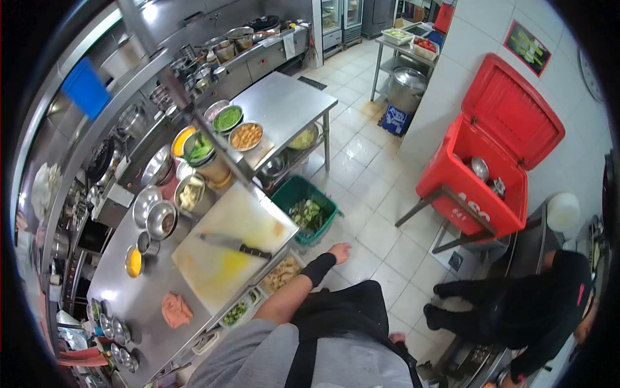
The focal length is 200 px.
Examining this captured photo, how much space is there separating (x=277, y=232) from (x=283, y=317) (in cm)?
39.0

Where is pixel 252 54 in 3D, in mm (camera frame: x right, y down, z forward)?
(-672, -1548, 1633)

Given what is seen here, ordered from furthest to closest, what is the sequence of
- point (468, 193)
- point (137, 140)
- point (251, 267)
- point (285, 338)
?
point (137, 140), point (468, 193), point (251, 267), point (285, 338)

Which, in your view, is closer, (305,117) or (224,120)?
(224,120)

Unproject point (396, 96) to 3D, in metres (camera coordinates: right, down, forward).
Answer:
(0.763, -0.960, 1.578)

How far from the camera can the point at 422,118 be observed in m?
1.335

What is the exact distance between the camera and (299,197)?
4.896ft

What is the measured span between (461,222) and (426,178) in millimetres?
401

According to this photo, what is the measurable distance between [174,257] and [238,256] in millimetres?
360

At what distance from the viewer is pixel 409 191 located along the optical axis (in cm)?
177.3

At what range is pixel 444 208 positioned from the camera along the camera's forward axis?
105.3 cm

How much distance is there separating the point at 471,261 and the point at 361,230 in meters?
1.177

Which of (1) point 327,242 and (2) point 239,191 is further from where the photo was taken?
(1) point 327,242

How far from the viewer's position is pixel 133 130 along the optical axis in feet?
4.405

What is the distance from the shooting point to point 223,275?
2.329 ft

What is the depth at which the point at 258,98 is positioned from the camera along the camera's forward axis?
1.087 m

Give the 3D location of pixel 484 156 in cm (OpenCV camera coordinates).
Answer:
(115.7, -28.8, 96.4)

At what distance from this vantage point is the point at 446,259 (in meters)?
1.453

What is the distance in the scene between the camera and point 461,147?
1079 millimetres

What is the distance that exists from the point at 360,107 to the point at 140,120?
2625 millimetres

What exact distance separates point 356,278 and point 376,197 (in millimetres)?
724

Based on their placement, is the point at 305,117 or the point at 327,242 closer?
the point at 305,117

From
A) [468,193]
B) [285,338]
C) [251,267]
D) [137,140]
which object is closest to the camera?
[285,338]
